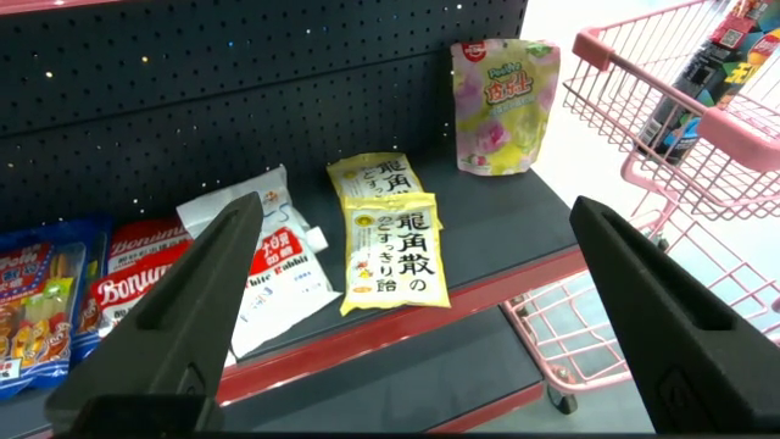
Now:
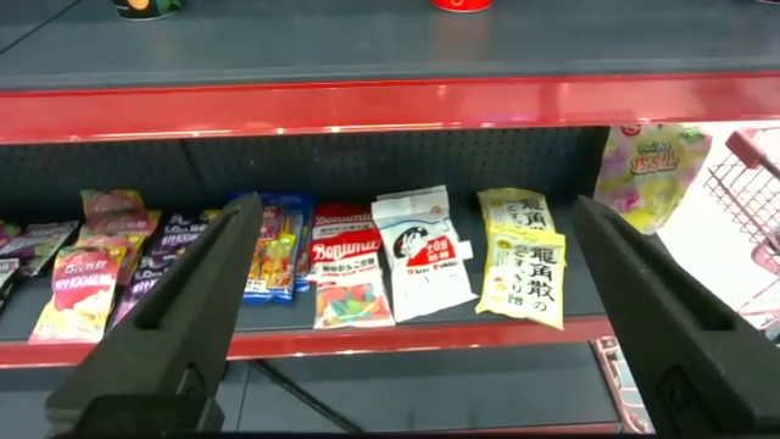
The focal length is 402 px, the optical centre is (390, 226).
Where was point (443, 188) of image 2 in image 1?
[279, 170]
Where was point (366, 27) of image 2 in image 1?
out of view
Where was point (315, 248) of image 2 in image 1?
[101, 288]
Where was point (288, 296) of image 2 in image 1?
[62, 371]
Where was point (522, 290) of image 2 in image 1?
[393, 271]
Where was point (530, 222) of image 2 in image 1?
[392, 187]
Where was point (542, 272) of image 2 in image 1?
[414, 242]
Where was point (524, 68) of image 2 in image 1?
out of view
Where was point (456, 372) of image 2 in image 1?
[363, 382]
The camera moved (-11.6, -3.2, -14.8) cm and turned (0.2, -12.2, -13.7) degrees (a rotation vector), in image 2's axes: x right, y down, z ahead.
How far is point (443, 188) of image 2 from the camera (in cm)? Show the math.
Same point in image 1: (279, 170)
Lens distortion: small
Corrected for the turn = (279, 170) rotated by (-0.2, 12.2, 13.7) degrees = (382, 159)
Disparity in x = 382 - 443 = -61 px
Pixels from centre = 382 - 390 = -8 px
Depth = (focal length * move right - pixels from centre * move ahead) / disparity = (402 * (-11.6) - (-8) * (-14.8)) / (-61) = (-4663.2 - 118.4) / (-61) = -4781.6 / (-61) = 78.4 cm
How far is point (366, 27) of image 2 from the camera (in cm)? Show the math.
Same point in image 1: out of view, so can't triangulate
Depth: about 40.0 cm
